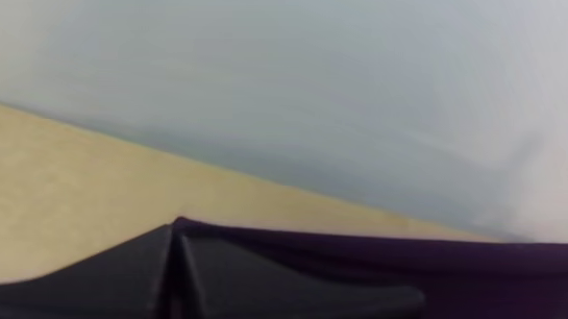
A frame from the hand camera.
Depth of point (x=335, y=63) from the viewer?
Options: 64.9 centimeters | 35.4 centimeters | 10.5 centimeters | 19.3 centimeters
35.4 centimeters
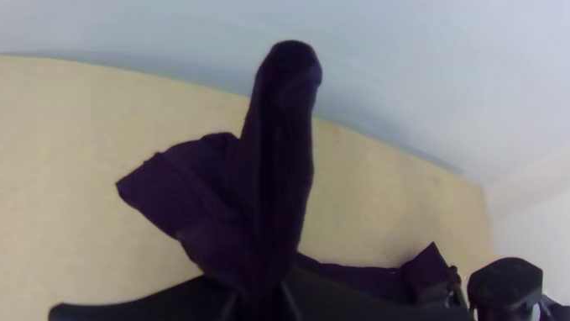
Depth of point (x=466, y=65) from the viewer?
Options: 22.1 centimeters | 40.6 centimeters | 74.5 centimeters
40.6 centimeters
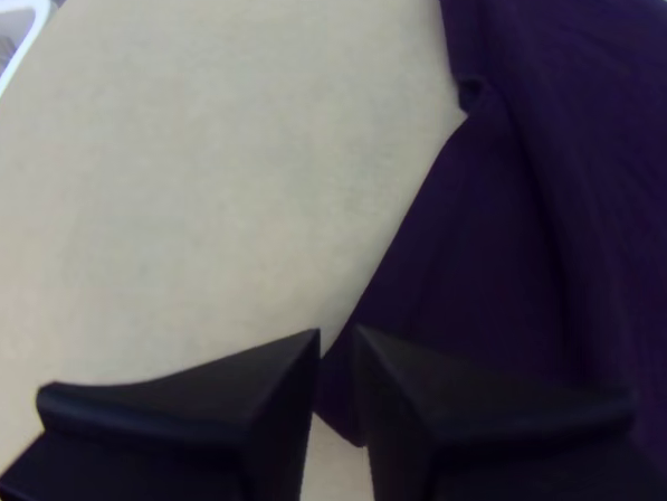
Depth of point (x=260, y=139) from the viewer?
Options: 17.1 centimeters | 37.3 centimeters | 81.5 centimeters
17.1 centimeters
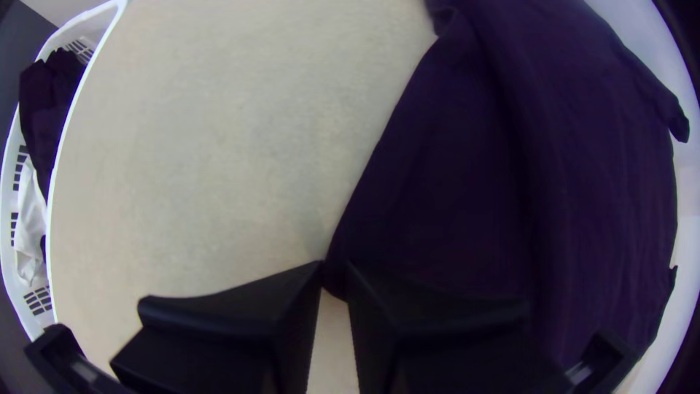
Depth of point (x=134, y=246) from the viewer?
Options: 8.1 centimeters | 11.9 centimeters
11.9 centimeters
